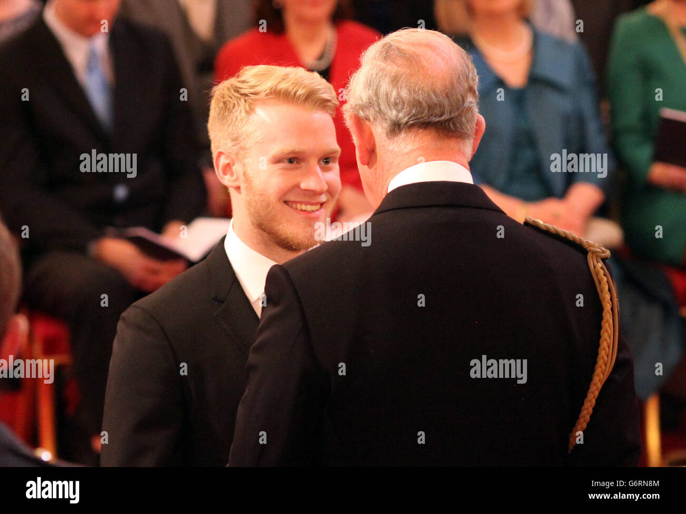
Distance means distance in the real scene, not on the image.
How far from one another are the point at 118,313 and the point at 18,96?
0.90 m

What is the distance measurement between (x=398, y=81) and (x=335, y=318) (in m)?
0.39

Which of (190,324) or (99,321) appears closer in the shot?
(190,324)

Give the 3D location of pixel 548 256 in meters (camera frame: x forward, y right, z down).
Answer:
(2.94, 0.33, 0.00)

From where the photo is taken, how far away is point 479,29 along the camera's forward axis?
7090 mm

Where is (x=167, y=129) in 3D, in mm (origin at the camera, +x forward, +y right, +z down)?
(6961, -672, -488)

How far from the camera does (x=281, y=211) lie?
3.42m

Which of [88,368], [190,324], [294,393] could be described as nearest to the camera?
[294,393]

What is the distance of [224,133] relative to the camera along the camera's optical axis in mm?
3555

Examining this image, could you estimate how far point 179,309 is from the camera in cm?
327

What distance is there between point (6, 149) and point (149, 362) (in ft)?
11.5

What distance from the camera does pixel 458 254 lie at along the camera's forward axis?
9.42 feet

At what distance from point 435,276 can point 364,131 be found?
295 millimetres

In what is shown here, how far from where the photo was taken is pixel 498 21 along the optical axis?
279 inches

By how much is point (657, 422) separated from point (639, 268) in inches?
25.7

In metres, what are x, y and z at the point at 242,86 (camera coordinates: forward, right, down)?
(3.50, -0.19, -0.33)

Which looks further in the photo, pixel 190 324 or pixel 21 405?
pixel 21 405

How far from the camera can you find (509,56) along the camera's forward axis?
7063 mm

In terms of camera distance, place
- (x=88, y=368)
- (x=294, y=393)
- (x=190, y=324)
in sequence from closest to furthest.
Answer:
(x=294, y=393) → (x=190, y=324) → (x=88, y=368)

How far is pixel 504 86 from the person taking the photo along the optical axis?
6883 mm

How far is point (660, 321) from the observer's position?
705 centimetres

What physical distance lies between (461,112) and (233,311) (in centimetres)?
69
